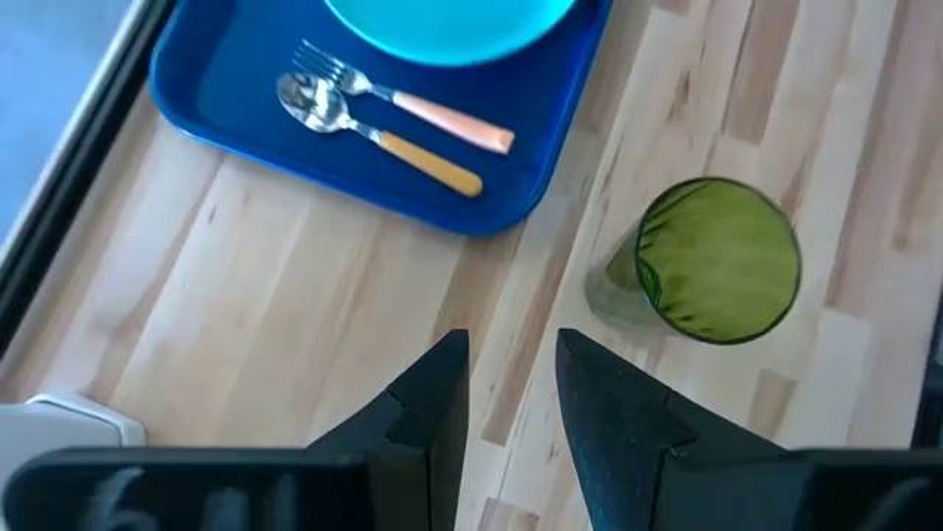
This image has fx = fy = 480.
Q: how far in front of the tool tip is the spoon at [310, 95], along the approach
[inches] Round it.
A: About 13 inches, forward only.
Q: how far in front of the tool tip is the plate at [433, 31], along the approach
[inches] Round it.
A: About 14 inches, forward only.
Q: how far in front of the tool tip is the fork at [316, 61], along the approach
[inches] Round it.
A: About 15 inches, forward only.
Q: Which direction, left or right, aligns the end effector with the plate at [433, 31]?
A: Left.
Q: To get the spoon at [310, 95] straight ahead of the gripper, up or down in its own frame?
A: You'd move up.
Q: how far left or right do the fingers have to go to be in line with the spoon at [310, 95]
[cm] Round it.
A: About 15 centimetres to the left, I think.
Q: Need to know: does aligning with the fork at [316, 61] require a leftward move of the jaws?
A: yes
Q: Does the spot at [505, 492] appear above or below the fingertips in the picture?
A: In the picture, the spot at [505, 492] is below the fingertips.
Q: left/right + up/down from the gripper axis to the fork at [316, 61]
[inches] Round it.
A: The sideways and vertical offset from the gripper's axis to the fork at [316, 61] is 6 inches to the left and 3 inches up.
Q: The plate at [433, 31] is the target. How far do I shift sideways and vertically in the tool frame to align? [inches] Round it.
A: Go 2 inches to the left and 4 inches up.
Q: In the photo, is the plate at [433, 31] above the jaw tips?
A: Yes.
